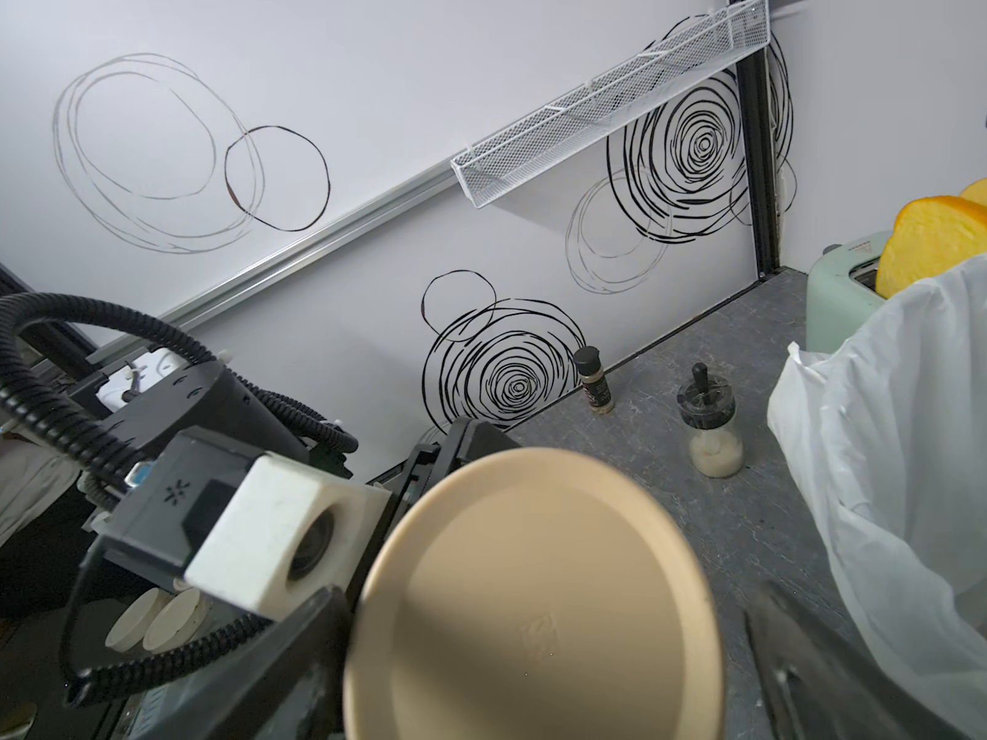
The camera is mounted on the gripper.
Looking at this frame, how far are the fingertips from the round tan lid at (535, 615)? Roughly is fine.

7 mm

